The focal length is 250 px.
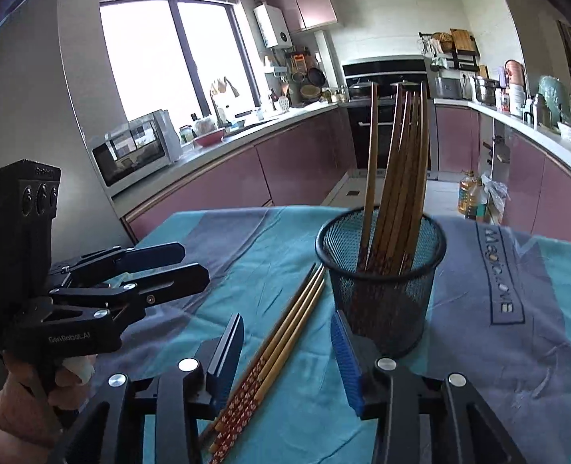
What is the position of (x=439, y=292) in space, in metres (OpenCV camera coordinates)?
(0.154, 0.057, 0.205)

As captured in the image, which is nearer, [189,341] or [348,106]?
[189,341]

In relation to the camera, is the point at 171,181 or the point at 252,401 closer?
the point at 252,401

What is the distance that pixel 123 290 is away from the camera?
0.341 ft

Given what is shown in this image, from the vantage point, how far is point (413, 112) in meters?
0.164

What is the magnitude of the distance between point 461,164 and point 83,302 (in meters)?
2.508

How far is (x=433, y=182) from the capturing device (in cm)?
198.3

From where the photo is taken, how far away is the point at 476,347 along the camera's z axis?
143mm

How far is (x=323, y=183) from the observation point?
1.929 m

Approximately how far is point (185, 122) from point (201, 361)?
1789 millimetres

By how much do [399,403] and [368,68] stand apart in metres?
2.819

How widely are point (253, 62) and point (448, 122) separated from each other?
1.878m

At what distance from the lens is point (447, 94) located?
5.240 ft

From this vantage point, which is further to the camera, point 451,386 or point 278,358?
point 278,358

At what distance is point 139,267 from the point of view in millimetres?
177

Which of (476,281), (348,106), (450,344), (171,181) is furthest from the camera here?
(348,106)

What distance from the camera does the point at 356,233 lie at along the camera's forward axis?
0.191 metres

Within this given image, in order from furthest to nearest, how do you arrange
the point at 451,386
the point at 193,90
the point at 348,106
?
the point at 348,106, the point at 193,90, the point at 451,386

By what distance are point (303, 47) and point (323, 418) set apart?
10.240 ft

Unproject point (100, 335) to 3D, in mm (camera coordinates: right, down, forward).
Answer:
(-84, 44, 80)

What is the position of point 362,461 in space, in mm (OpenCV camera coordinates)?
(52, 149, 102)

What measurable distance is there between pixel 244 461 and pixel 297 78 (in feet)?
9.686

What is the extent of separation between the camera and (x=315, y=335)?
0.209 meters
